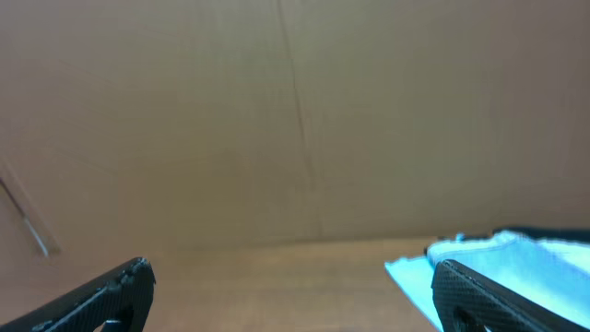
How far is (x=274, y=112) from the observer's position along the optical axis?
2.089 ft

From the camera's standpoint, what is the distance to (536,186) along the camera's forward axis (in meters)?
0.613

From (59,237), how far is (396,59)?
1.040m

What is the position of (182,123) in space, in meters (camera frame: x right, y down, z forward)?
(-0.248, -0.094, 0.676)

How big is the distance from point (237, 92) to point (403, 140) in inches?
14.26

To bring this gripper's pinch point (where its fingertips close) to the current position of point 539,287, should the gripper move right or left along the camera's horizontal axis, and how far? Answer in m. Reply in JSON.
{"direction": "right", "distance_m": 0.349}

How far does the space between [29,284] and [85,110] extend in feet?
1.642

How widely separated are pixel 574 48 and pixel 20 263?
147.4 centimetres

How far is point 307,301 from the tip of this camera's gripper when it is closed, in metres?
0.507

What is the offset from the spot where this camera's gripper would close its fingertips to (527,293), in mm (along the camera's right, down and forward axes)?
(327, 144, 316)

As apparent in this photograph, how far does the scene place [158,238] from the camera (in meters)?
0.822

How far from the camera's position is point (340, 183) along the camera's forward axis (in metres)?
0.678

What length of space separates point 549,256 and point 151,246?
2.905ft

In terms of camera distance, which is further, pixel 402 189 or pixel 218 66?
pixel 402 189

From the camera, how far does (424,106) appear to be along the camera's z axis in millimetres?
590

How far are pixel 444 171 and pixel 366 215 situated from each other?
0.194m

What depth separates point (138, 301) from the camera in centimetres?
8.7

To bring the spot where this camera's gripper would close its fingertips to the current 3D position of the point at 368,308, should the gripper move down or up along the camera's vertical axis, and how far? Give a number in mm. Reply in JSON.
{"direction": "down", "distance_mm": 210}

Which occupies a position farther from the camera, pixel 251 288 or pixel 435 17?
pixel 251 288

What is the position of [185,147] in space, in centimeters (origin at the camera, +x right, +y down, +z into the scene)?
(-24.9, -4.1, 69.7)

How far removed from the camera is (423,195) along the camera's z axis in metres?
0.658

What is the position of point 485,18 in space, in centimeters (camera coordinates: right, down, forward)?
(33.9, -25.6, 51.9)

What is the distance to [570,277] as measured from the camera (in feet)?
1.373

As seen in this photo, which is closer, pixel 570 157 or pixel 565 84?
pixel 565 84

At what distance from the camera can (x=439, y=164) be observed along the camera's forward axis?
2.061ft
